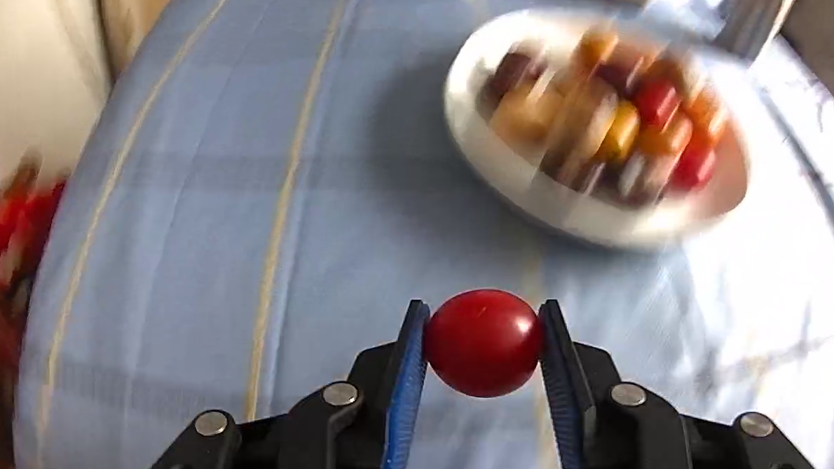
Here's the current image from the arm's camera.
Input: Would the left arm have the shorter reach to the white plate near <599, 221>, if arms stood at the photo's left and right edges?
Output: no
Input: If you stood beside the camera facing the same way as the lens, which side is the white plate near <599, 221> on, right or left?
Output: right
